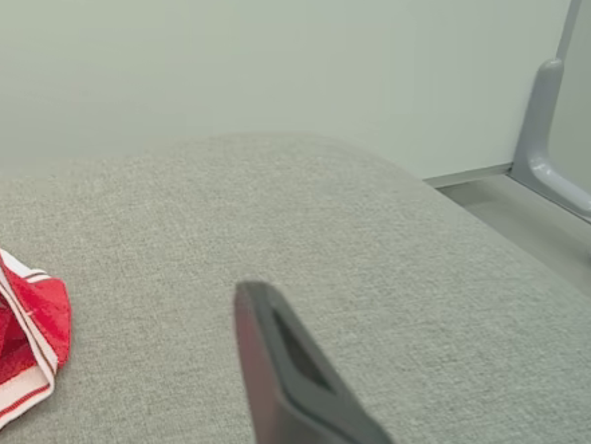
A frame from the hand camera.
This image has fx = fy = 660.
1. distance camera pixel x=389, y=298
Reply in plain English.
Seen from the camera, pixel x=389, y=298 lies at a depth of 34.9 centimetres.
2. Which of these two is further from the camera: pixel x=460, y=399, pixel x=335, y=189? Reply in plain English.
Looking at pixel x=460, y=399 and pixel x=335, y=189, the one further back is pixel x=335, y=189.
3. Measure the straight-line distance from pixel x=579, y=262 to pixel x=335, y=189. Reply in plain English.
Pixel x=579, y=262 and pixel x=335, y=189 sit about 72.6 centimetres from each other.
